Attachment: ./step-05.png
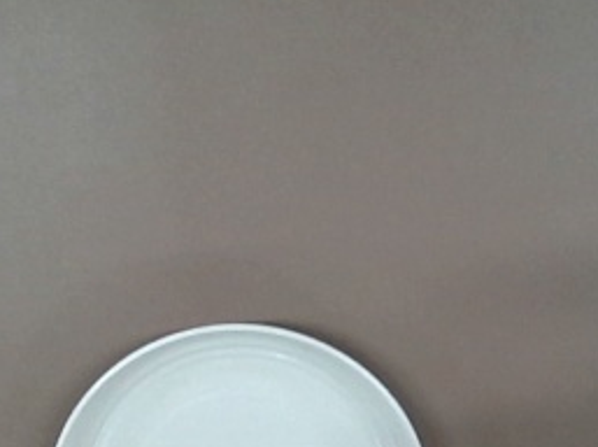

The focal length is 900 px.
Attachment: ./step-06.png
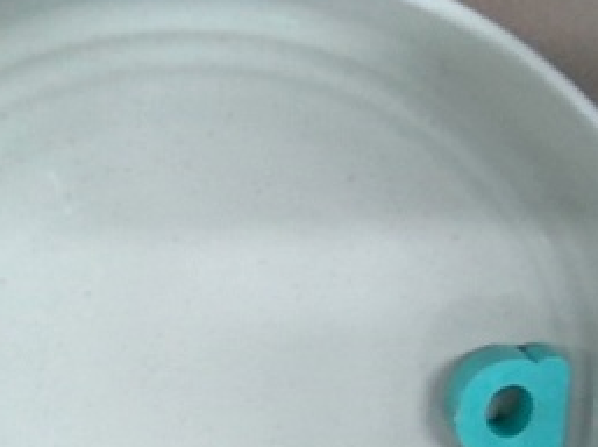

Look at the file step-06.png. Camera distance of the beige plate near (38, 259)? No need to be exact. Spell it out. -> Seventeen centimetres
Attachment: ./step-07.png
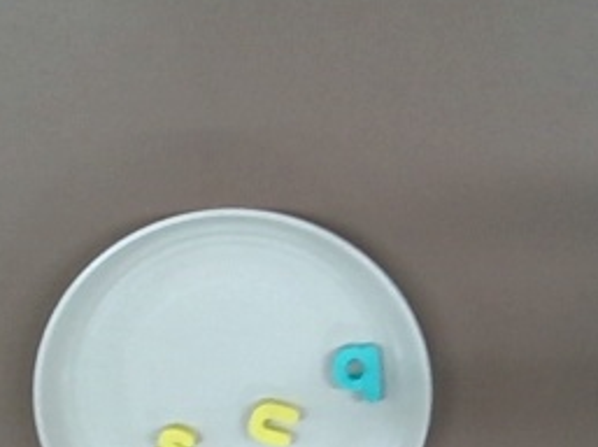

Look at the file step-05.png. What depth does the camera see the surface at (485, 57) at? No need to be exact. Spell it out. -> Forty-six centimetres
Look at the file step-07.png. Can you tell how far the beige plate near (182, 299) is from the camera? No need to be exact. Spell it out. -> Forty-six centimetres
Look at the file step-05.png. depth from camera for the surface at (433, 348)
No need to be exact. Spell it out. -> Forty-seven centimetres
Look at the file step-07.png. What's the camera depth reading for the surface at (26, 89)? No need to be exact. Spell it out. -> Forty-four centimetres
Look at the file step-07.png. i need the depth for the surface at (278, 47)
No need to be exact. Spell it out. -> Forty-four centimetres
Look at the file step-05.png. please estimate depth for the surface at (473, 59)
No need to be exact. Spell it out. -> Forty-six centimetres
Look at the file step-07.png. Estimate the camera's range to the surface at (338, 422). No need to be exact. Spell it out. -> Forty-seven centimetres
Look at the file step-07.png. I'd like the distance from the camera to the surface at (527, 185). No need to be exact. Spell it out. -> Forty-six centimetres
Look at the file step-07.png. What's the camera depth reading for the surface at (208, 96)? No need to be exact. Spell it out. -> Forty-five centimetres
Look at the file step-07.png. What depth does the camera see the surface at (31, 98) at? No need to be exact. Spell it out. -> Forty-four centimetres
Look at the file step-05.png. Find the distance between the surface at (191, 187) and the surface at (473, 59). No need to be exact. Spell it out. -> Fifteen centimetres
